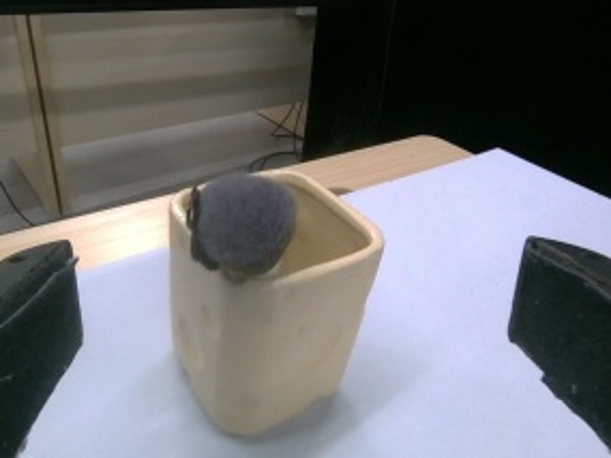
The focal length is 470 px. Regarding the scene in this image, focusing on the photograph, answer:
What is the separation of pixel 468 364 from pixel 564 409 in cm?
5.5

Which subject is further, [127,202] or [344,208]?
[127,202]

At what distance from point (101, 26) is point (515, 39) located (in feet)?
3.410

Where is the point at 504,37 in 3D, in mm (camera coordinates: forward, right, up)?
(1081, 436, 426)

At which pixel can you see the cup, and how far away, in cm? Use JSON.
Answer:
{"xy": [273, 324], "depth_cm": 18.7}

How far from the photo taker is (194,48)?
4.736 feet

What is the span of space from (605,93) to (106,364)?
1019 millimetres

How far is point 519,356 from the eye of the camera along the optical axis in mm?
322

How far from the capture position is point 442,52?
1238 millimetres

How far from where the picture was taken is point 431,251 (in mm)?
407

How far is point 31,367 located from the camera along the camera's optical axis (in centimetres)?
7.0

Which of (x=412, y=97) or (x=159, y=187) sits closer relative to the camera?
(x=412, y=97)

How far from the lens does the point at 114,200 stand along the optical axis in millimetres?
1551

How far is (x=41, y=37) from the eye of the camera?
1133 millimetres

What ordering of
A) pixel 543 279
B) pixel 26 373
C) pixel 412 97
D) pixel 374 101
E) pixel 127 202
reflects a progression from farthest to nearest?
pixel 127 202
pixel 374 101
pixel 412 97
pixel 543 279
pixel 26 373

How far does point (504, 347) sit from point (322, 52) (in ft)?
3.704

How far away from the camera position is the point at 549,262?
0.090 metres

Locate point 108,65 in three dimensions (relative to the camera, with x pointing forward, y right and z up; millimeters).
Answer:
(1285, -575, 479)
